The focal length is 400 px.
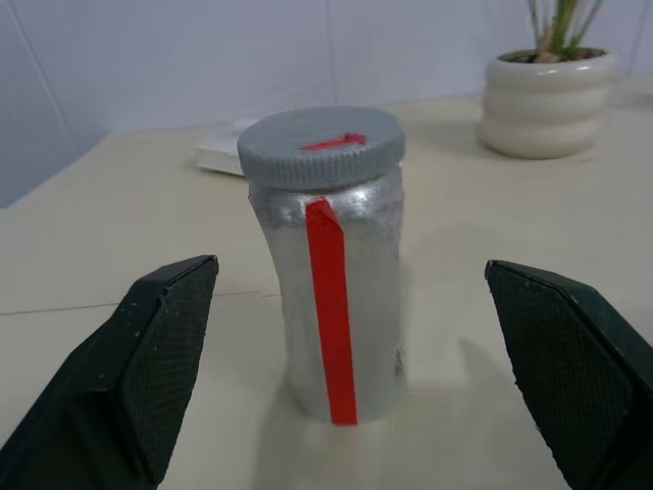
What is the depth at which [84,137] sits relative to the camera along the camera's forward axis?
0.653 m

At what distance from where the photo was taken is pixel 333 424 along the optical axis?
15.7 centimetres

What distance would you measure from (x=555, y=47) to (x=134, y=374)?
1.446ft

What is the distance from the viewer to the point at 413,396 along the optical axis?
0.162m

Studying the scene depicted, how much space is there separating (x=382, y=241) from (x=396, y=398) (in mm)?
80

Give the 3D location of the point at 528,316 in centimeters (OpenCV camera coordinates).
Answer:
(4.2, 1.5, 8.3)

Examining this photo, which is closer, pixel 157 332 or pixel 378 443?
pixel 157 332

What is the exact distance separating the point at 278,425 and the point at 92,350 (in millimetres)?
114

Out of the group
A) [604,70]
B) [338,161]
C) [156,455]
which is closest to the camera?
[156,455]

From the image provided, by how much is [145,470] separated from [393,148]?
9.0 cm

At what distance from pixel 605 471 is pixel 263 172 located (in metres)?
0.093

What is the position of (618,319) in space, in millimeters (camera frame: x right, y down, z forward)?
(50, 12, 68)

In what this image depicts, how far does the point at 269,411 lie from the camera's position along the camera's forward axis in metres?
0.166

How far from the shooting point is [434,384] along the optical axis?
0.166 m

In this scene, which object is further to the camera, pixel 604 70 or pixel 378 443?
pixel 604 70

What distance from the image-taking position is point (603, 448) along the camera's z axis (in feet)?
0.206

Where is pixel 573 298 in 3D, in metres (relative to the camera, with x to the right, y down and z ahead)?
(0.045, 0.010, 0.072)

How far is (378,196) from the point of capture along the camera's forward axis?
0.108 m

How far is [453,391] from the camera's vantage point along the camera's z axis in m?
0.161

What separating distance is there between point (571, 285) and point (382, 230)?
0.049m

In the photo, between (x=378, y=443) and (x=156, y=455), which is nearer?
(x=156, y=455)

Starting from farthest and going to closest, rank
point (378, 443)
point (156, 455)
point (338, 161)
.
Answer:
point (378, 443), point (338, 161), point (156, 455)

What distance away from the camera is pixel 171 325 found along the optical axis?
7.3 centimetres
